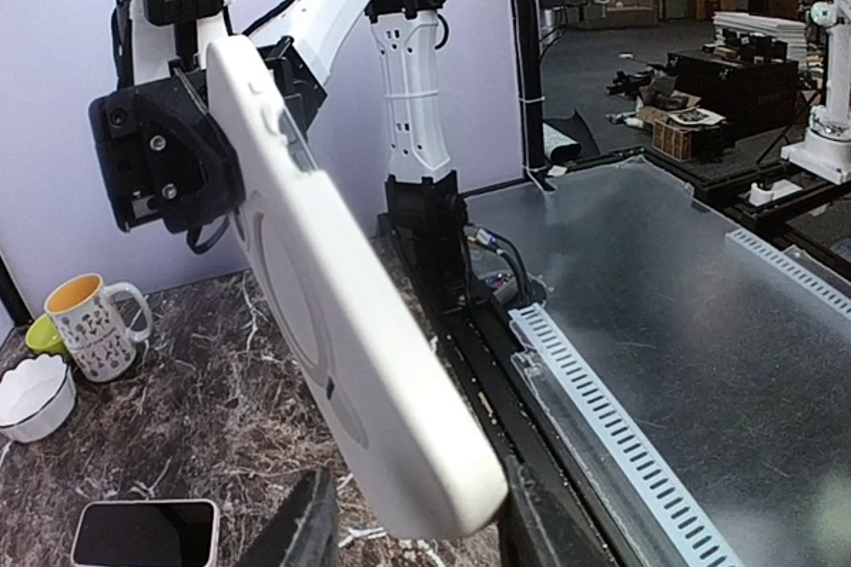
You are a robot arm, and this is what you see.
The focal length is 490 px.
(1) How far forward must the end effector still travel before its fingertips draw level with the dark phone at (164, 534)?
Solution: 5.2in
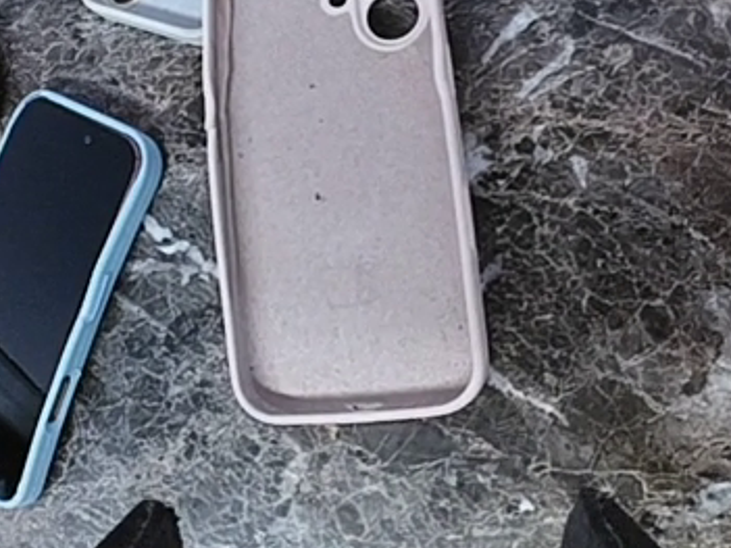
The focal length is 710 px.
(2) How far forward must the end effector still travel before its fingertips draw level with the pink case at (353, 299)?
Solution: 4.2in
